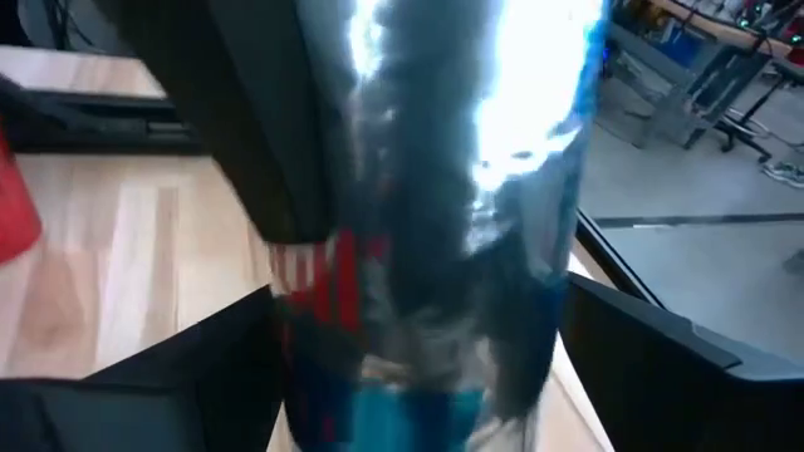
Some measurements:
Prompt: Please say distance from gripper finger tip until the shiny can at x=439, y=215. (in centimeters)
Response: 5.9 centimeters.

